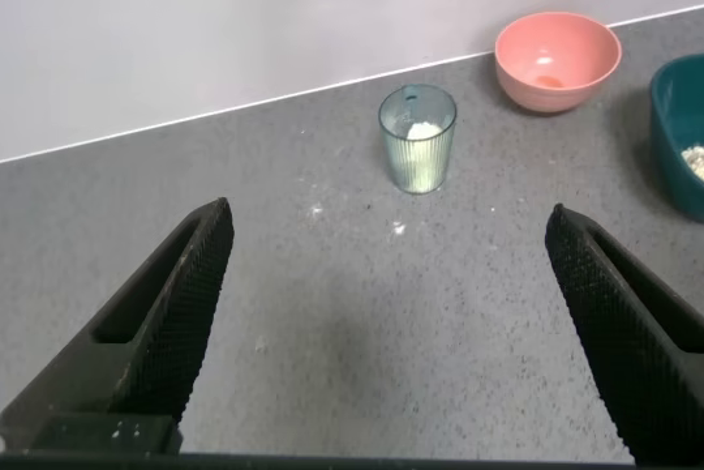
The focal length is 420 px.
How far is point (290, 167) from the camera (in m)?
0.585
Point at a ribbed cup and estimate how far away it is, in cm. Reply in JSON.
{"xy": [419, 109], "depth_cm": 48.8}
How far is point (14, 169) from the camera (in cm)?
67.6
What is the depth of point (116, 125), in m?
0.668
